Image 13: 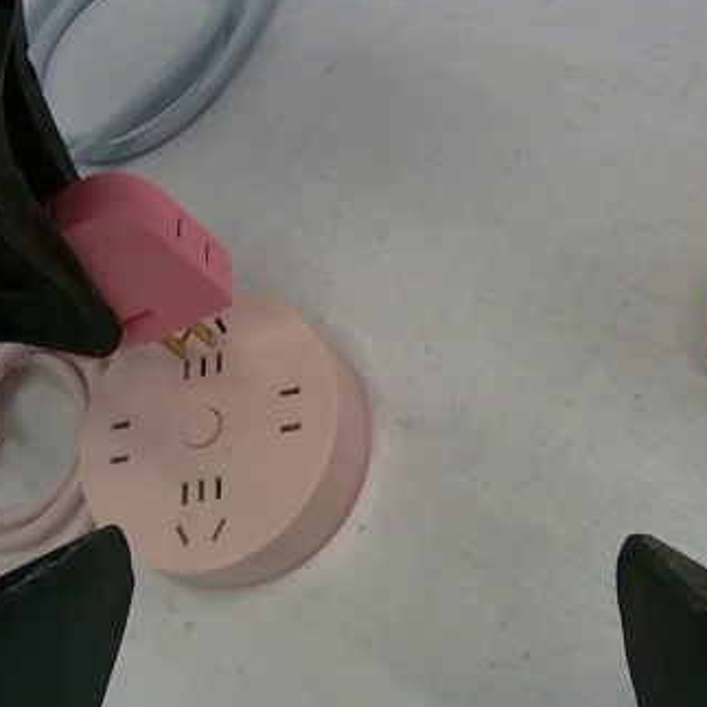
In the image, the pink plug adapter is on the left.
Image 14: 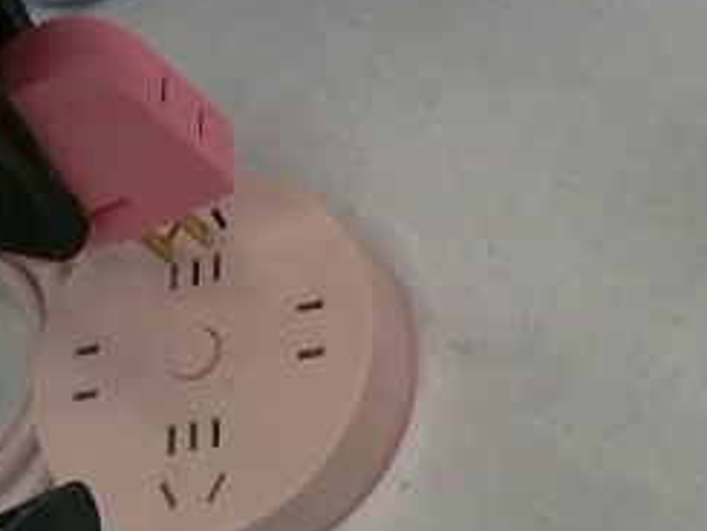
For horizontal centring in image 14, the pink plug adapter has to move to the right.
